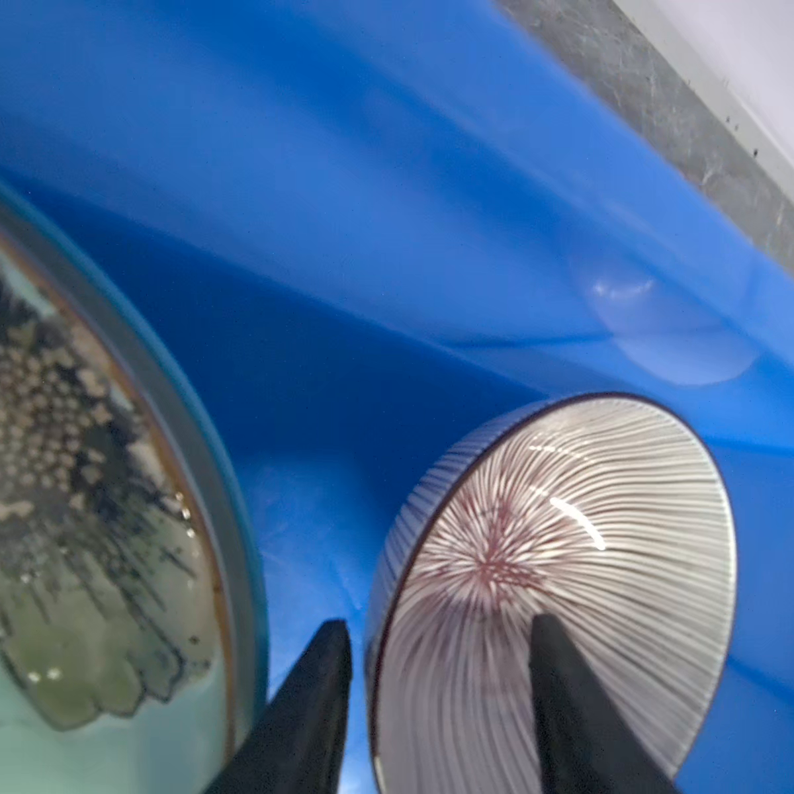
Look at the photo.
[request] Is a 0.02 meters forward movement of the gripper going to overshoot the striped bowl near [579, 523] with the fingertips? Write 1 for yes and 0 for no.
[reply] 0
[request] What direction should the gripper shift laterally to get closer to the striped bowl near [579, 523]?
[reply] right
